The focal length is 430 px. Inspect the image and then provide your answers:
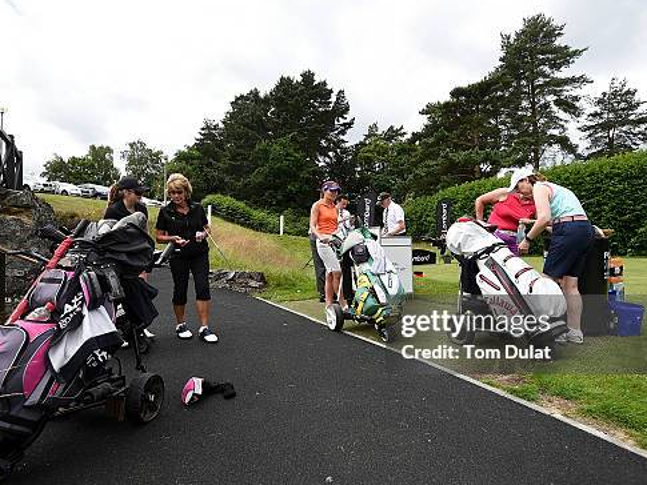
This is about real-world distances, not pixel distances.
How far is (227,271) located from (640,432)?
826cm

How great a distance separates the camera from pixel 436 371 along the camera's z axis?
3.78 m

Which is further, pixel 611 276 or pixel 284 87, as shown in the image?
pixel 284 87

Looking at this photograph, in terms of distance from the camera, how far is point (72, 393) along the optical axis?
7.31 feet

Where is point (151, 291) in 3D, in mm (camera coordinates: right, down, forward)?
(-1474, 416, 3667)

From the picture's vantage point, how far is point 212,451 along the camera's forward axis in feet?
8.00

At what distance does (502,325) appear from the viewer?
13.8 ft

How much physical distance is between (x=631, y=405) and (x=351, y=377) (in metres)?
1.94

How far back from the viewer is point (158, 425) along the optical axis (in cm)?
278

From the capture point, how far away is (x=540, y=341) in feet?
12.9

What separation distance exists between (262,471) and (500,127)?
3564cm

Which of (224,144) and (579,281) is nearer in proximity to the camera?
(579,281)

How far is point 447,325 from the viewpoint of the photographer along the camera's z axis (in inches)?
205

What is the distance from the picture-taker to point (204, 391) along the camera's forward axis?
321cm

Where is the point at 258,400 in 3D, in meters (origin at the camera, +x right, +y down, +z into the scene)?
(-0.49, 1.17, 3.19)

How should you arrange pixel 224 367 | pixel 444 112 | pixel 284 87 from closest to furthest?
pixel 224 367
pixel 444 112
pixel 284 87

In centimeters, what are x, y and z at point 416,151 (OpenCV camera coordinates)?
(790, -776, 3708)

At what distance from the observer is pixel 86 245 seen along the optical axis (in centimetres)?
264

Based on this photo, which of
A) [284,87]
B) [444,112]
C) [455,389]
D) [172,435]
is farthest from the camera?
[284,87]

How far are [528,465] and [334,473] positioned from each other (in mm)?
1001

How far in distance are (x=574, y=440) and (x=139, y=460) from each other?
2.44 metres

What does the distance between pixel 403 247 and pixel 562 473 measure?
5402 millimetres

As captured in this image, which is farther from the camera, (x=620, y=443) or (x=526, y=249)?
(x=526, y=249)
